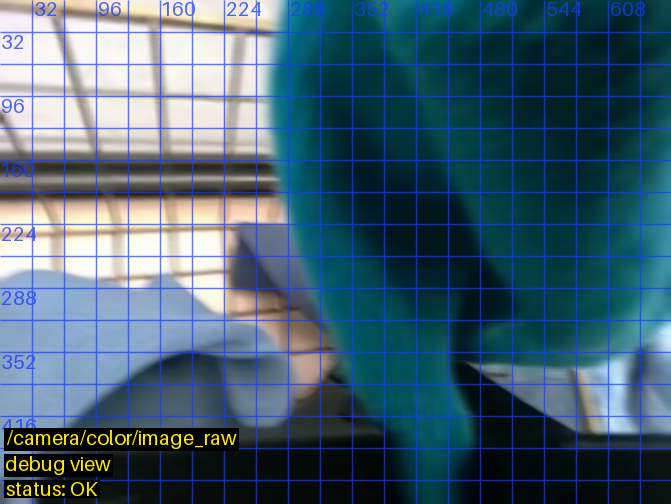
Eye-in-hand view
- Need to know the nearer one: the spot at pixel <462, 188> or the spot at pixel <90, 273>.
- It looks like the spot at pixel <462, 188> is nearer.
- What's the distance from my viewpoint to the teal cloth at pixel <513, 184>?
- That's 5.7 cm.
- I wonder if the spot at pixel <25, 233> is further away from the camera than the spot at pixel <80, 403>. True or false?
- true
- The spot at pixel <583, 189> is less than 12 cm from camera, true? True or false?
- true
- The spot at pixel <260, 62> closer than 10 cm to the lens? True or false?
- false
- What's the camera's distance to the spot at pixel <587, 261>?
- Somewhere near 6.1 cm.
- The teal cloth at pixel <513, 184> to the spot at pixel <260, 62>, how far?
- 28.4 cm or so.
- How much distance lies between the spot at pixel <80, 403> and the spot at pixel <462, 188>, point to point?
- Around 16.2 cm.
